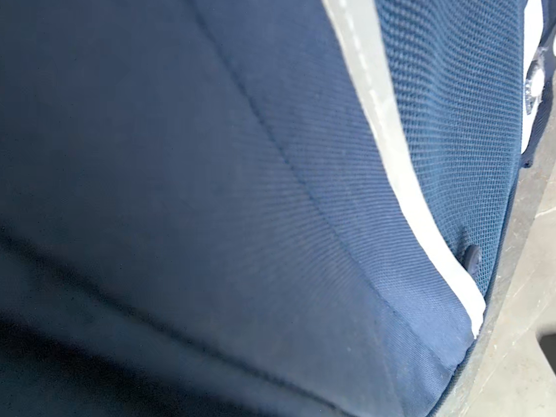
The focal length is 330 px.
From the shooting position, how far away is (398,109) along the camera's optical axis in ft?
0.235

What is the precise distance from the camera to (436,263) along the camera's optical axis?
11.0cm

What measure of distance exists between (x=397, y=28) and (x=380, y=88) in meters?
0.011

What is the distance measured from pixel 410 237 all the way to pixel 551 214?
0.835 metres

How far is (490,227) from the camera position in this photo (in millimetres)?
151

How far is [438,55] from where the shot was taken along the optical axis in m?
0.082

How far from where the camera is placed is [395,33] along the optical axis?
0.212 ft

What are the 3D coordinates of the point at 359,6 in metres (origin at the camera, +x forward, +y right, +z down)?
(0.056, 0.014, -0.031)

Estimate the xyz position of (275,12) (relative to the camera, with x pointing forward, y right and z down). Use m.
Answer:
(0.051, 0.000, -0.027)

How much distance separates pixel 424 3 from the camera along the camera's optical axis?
70 mm

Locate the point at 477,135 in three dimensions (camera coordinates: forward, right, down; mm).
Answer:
(121, 73, -25)

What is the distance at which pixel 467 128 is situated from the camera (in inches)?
4.47

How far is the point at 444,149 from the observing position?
10.4cm

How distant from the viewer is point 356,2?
0.056 meters
